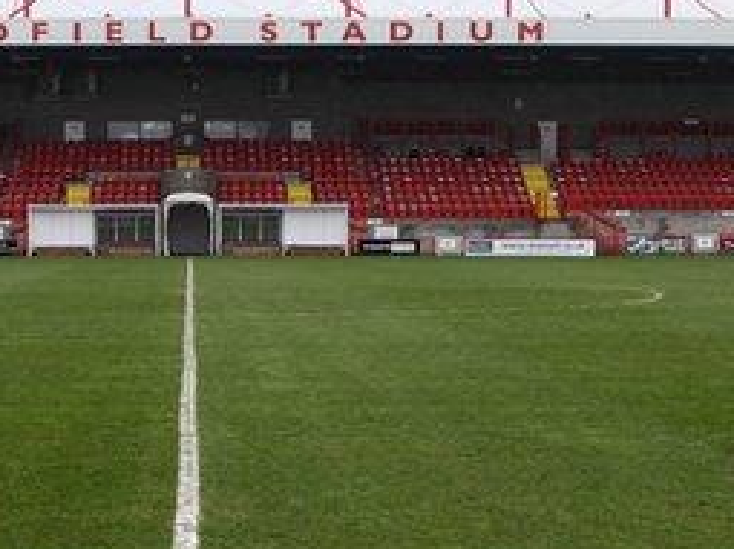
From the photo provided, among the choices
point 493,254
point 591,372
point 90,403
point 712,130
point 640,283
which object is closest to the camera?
point 90,403

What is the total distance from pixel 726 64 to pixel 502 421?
56704mm

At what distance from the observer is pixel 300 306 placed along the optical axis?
25.5 meters

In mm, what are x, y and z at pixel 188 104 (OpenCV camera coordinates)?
(-7949, -7592, 65618)

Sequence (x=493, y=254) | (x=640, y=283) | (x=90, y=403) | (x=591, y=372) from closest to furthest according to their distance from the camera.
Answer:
1. (x=90, y=403)
2. (x=591, y=372)
3. (x=640, y=283)
4. (x=493, y=254)

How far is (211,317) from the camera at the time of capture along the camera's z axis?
900 inches

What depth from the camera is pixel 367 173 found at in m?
63.9

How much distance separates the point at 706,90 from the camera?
68.8m

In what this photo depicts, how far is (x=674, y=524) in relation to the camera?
8.15m

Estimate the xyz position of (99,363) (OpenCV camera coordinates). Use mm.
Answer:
(-2888, 965, 15762)

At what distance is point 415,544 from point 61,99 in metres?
60.3

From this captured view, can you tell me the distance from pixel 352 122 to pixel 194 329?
47003 mm

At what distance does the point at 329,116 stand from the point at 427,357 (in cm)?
5085

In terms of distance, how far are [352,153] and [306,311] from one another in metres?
41.6

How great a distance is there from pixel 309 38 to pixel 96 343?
41299 millimetres

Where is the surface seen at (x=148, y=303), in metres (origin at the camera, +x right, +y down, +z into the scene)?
(-3.92, 0.51, 26.30)

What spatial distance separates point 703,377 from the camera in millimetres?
14906

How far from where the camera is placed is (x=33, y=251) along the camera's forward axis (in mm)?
56628

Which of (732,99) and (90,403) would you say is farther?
(732,99)

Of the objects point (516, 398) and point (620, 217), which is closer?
point (516, 398)

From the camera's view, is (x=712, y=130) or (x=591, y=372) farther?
(x=712, y=130)

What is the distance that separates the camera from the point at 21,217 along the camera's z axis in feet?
189

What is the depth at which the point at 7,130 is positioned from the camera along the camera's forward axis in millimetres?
65132
